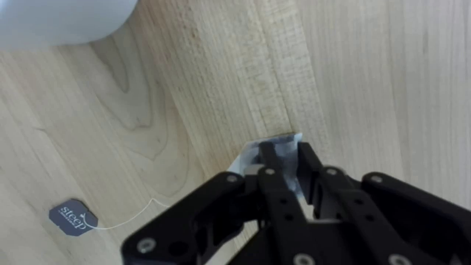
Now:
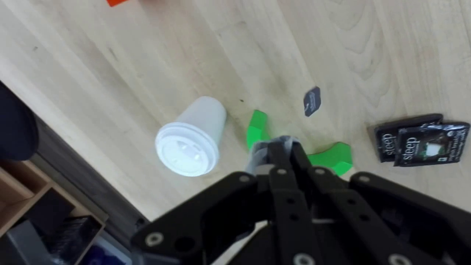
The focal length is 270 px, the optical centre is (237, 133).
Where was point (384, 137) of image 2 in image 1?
out of view
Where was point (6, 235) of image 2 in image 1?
out of view
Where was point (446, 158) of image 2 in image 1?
out of view
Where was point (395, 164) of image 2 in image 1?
out of view
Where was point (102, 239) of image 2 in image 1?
out of view
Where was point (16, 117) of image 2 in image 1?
out of view
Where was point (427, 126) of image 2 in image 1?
out of view
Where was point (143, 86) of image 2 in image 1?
out of view
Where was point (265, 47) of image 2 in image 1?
[37, 205]
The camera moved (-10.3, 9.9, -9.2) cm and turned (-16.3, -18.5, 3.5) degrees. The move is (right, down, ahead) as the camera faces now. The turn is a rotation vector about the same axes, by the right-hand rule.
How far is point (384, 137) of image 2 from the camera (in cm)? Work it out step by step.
In image 1: out of view, so can't triangulate
Depth ~ 34.6 cm
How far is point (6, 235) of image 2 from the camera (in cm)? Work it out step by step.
In image 1: out of view, so can't triangulate
Depth ~ 186.1 cm
